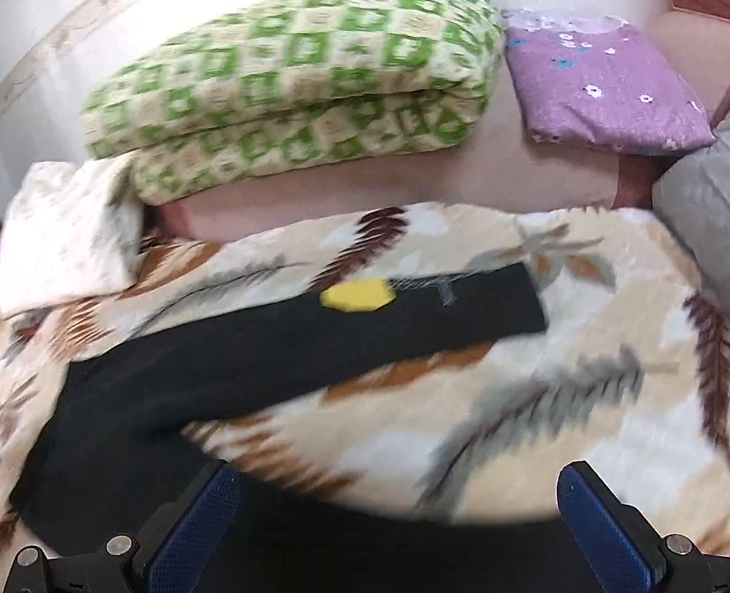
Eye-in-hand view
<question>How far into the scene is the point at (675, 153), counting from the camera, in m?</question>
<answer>0.34 m</answer>
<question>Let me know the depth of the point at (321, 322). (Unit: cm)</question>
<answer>36 cm</answer>
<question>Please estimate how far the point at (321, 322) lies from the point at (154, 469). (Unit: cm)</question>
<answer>20 cm</answer>
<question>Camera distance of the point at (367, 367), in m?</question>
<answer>0.31 m</answer>
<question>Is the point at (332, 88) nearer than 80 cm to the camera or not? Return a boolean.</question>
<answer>True</answer>
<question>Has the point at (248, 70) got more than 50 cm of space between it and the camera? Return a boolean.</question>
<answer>False</answer>
